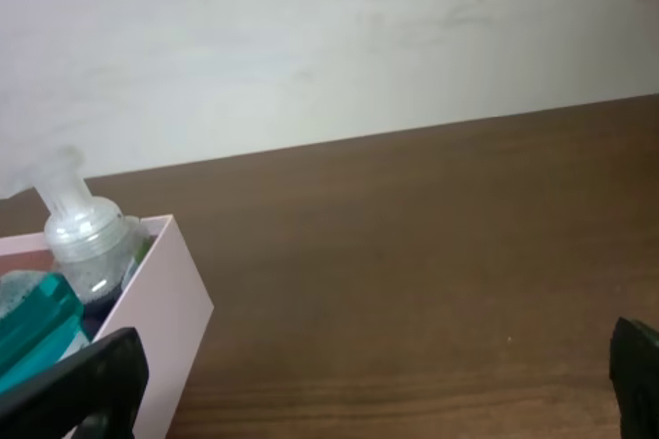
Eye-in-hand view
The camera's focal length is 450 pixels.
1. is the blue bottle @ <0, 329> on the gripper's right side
No.
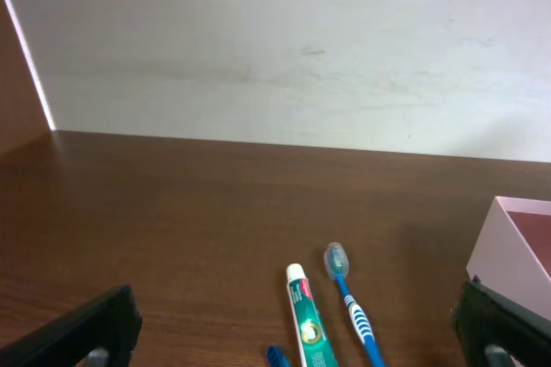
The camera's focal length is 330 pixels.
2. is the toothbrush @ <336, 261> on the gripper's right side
Yes.
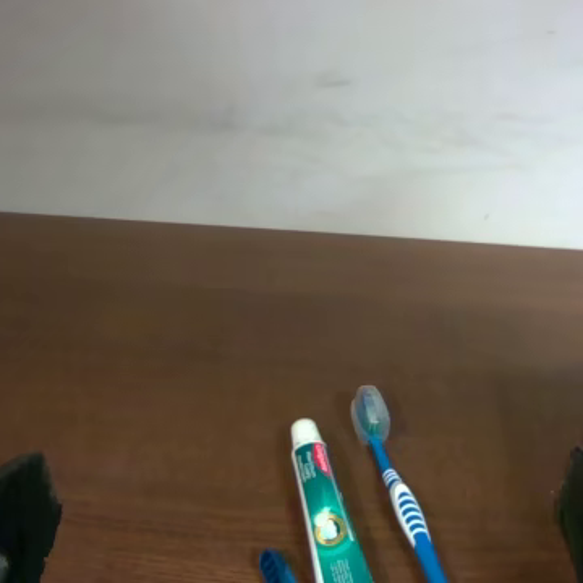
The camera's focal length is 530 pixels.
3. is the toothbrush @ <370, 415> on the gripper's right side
Yes.
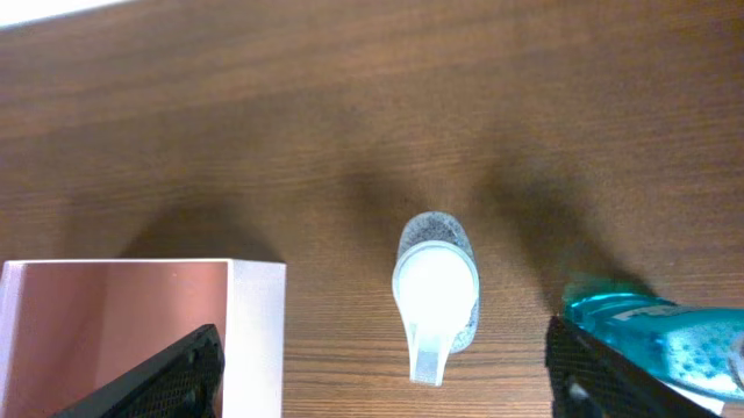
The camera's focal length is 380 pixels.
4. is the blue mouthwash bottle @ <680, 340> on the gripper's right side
Yes.
